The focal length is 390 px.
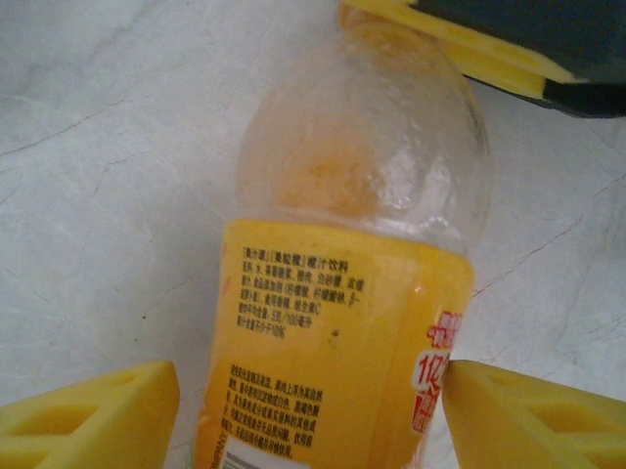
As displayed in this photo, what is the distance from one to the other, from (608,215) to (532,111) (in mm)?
61

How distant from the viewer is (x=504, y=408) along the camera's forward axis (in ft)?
0.218

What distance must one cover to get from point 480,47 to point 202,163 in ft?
0.269

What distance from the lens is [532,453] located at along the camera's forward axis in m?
0.058

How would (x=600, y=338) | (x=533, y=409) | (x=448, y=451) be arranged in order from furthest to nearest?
(x=600, y=338) → (x=448, y=451) → (x=533, y=409)

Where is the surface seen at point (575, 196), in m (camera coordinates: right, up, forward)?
(0.115, 0.017, 0.163)

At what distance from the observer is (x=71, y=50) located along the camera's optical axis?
0.109 m

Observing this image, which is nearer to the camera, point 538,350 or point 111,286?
point 111,286

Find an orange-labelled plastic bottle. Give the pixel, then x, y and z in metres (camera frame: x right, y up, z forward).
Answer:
[342,323], at (0.007, -0.016, 0.071)

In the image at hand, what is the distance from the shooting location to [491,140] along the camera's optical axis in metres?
0.150

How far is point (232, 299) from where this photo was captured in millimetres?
80

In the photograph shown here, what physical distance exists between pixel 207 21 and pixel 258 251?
85 millimetres

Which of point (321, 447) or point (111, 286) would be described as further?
point (111, 286)

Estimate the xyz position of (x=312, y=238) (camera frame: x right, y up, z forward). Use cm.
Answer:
(0.1, -0.1, 7.2)

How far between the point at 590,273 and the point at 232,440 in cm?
16.8

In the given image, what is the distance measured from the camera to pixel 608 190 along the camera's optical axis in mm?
169

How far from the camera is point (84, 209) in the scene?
0.112 meters

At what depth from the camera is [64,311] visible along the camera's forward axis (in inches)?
4.38
